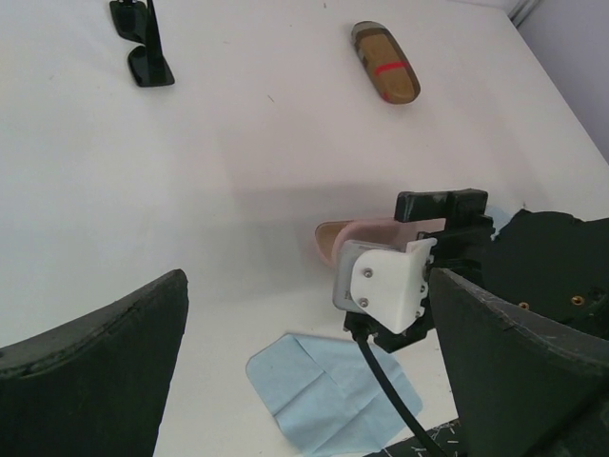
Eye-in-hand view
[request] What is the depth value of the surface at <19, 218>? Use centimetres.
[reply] I'd say 36.8 cm.
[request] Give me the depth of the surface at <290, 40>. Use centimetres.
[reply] I'd say 60.1 cm.
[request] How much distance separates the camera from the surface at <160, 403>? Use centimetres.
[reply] It's roughly 12.2 cm from the lens.
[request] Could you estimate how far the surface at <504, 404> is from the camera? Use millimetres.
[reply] It's roughly 91 mm from the lens.
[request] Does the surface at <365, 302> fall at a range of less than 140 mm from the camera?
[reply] No
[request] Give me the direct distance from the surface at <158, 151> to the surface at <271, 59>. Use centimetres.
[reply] Close to 22.5 cm.
